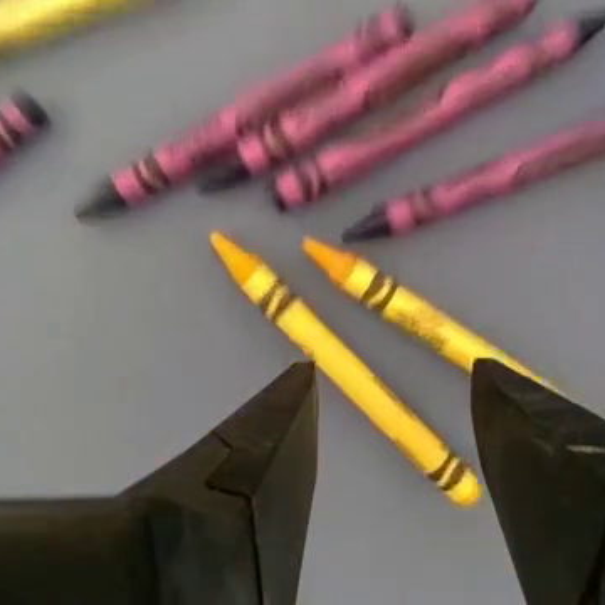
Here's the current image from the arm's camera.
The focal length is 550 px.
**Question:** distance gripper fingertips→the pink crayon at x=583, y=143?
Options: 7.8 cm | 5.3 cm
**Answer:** 7.8 cm

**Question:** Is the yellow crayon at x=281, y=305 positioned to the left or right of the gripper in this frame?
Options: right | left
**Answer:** left

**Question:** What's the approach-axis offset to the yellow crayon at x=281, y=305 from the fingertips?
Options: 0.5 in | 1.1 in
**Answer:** 1.1 in

